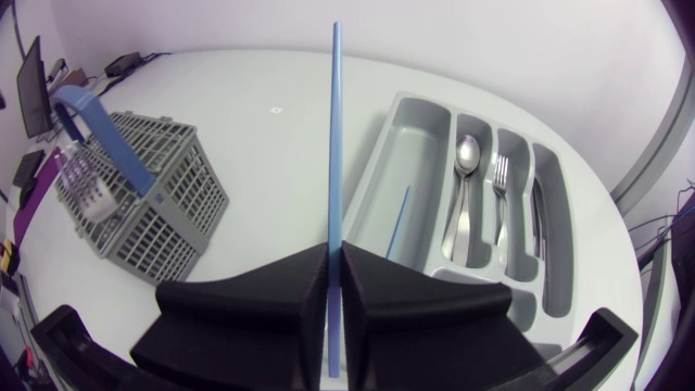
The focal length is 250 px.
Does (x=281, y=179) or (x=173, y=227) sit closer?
(x=173, y=227)

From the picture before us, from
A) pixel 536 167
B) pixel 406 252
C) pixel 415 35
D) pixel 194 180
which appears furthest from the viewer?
pixel 415 35

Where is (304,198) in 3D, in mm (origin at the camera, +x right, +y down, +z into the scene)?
(-40, 18, 296)

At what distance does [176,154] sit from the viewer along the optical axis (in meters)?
0.180

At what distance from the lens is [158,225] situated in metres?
0.178

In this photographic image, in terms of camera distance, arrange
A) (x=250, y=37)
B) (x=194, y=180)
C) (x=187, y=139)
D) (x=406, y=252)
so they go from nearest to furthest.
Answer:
(x=187, y=139), (x=194, y=180), (x=406, y=252), (x=250, y=37)

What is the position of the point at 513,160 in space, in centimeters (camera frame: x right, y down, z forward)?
(26.9, -3.5, 30.9)

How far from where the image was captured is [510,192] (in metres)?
0.287

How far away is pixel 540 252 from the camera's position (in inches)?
8.92

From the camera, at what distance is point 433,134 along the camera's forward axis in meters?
0.355

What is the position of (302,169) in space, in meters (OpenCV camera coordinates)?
(-0.046, -0.017, 0.323)

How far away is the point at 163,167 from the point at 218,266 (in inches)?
4.96

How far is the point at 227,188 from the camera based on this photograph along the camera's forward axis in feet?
1.000

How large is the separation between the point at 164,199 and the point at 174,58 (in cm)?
80.6

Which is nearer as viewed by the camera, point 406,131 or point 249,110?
point 406,131

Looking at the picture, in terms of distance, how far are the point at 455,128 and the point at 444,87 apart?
0.235 meters

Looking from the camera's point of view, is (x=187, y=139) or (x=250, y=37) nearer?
(x=187, y=139)

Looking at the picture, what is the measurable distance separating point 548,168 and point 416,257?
273 millimetres

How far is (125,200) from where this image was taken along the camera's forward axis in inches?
5.79

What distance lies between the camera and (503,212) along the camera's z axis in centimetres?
26.9

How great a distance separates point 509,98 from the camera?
1.569ft

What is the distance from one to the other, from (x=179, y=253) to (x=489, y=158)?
1.272 feet

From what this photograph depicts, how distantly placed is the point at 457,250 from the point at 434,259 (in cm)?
6.8
